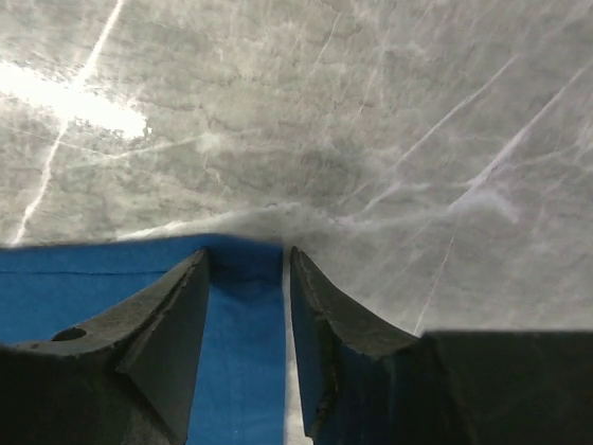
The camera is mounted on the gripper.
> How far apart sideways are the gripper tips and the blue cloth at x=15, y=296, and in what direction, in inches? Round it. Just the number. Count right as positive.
-4
